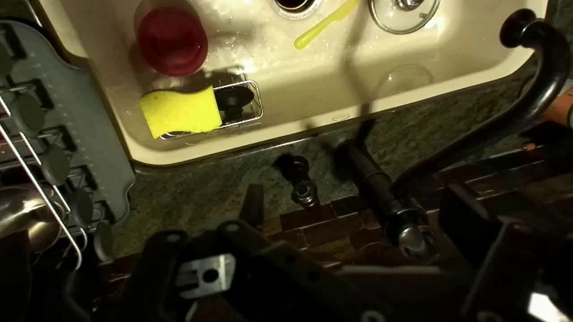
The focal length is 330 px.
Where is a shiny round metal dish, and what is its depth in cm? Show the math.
Location: (399, 20)
Edges: (372, 17), (432, 17)
Size in pixels = 432 − 372 = 60 px
True size ≈ 13.0 cm
Depth = focal length × true size ÷ size in pixels = 330 × 13.0 ÷ 60 = 71.5 cm
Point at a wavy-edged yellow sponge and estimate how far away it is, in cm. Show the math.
Location: (177, 111)
Edges: (144, 115), (217, 106)
Size in pixels = √((217 − 144)² + (115 − 106)²) = 74 px
True size ≈ 11.5 cm
Depth = focal length × true size ÷ size in pixels = 330 × 11.5 ÷ 74 = 51.3 cm
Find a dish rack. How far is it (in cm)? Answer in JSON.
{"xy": [251, 115], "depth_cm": 59.4}
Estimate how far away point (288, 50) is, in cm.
68.2
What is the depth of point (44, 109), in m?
0.415
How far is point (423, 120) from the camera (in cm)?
57.6
